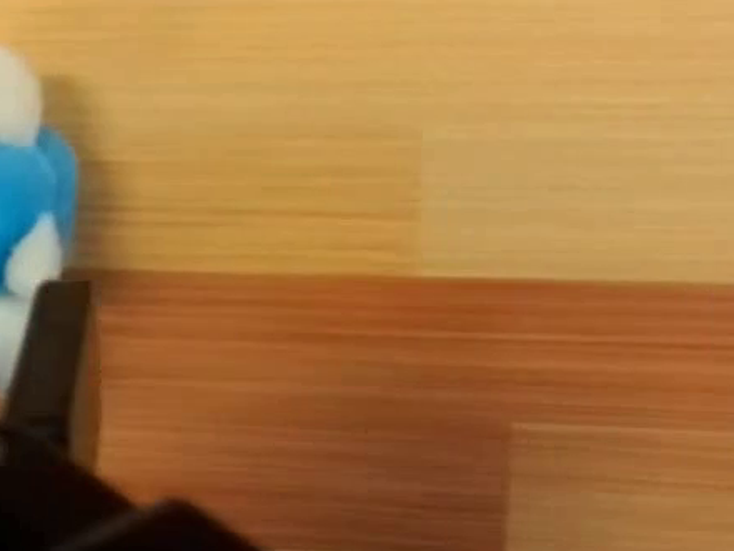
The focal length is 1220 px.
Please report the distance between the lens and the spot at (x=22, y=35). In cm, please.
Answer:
24.1 cm
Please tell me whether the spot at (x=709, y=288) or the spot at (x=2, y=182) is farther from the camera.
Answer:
the spot at (x=709, y=288)
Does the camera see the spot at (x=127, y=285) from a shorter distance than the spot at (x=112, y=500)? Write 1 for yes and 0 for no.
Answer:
0
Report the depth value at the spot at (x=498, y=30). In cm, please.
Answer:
24.0 cm
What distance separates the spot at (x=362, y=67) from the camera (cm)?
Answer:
24.2 cm
